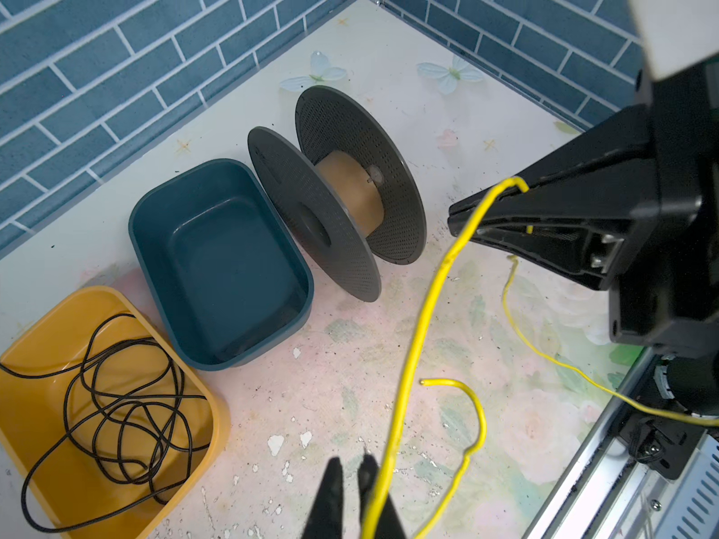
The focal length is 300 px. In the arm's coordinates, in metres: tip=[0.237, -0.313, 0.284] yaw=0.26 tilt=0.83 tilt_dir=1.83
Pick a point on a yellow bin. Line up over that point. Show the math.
Yellow bin: at (8, 401)
Where the gripper would land: (345, 432)
Error right in the picture ≈ -0.364 m
Error up in the picture ≈ 0.035 m
Picture right, in the arm's axes = (cos(yaw), sin(yaw)) = (cos(0.26), sin(0.26)) = (0.966, 0.257)
Picture up, in the arm's axes = (-sin(yaw), cos(yaw)) = (-0.257, 0.966)
Move = error right × picture right + error up × picture up = -0.364 × (0.966, 0.257) + 0.035 × (-0.257, 0.966) = (-0.361, -0.060) m
Goal = tip + move = (0.237, -0.313) + (-0.361, -0.060) = (-0.124, -0.373) m
Length of the move = √((-0.361)² + (-0.060)²) = 0.366 m
Lined up before the move (within 0.02 m)? 0.366 ≥ 0.02, so no
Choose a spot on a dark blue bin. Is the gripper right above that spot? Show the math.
Dark blue bin: at (218, 262)
Where the gripper would land: (345, 432)
Error right in the picture ≈ -0.177 m
Error up in the picture ≈ 0.206 m
Picture right, in the arm's axes = (cos(yaw), sin(yaw)) = (cos(0.26), sin(0.26)) = (0.966, 0.257)
Picture up, in the arm's axes = (-sin(yaw), cos(yaw)) = (-0.257, 0.966)
Move = error right × picture right + error up × picture up = -0.177 × (0.966, 0.257) + 0.206 × (-0.257, 0.966) = (-0.224, 0.154) m
Goal = tip + move = (0.237, -0.313) + (-0.224, 0.154) = (0.013, -0.159) m
Length of the move = √((-0.224)² + 0.154²) = 0.272 m
Lined up (within 0.02 m)? 0.272 ≥ 0.02, so no
